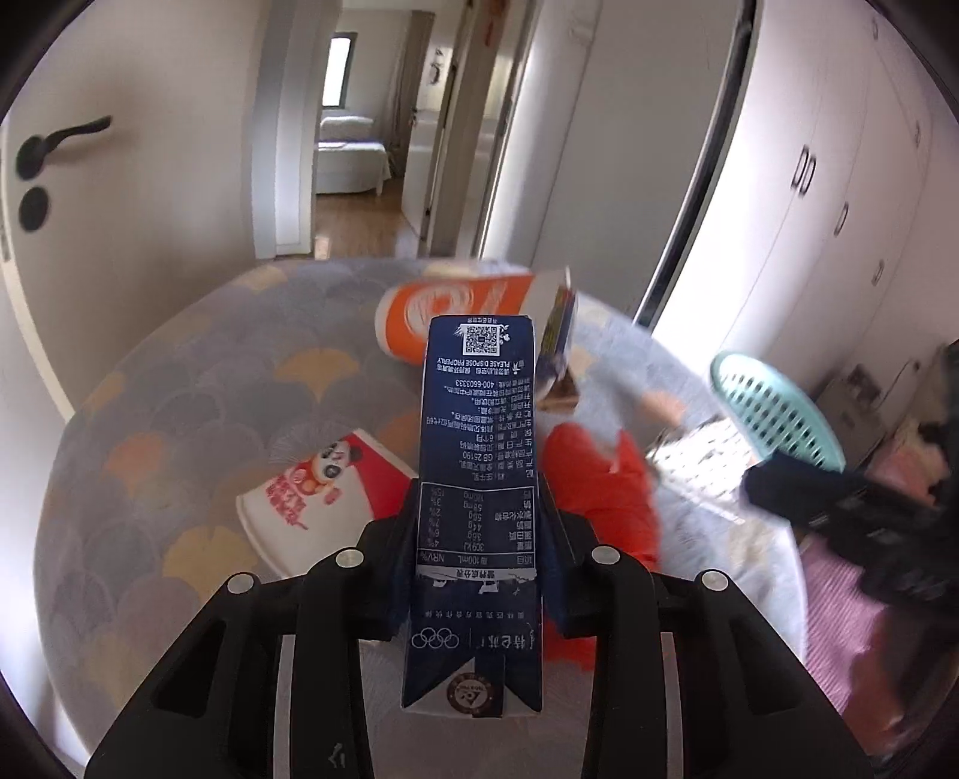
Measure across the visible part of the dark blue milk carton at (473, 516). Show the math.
Real size ≈ 3.3 cm
Opposite edges: (419, 516), (534, 516)
Size in pixels = 534 - 419 = 115 px
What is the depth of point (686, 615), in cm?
6.1
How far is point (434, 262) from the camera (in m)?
0.380
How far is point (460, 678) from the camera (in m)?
0.074
